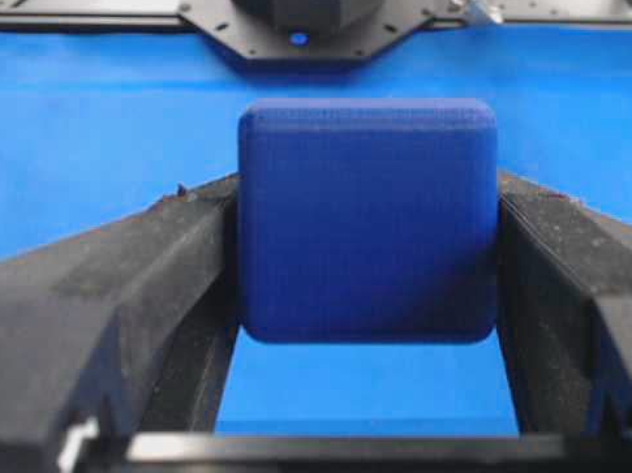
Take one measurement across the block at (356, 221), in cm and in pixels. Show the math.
True size ≈ 4.2 cm
Endpoints: (237, 221), (497, 221)
Apparent size = 497 - 237 = 260 px
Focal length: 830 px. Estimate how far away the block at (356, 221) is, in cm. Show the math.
Depth = focal length · true size / apparent size = 830 · 4.2 / 260 = 13.4 cm
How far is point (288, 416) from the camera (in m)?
0.433
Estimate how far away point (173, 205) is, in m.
0.135
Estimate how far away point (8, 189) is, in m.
0.536
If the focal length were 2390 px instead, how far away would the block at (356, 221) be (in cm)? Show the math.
Depth = focal length · true size / apparent size = 2390 · 4.2 / 260 = 38.6 cm
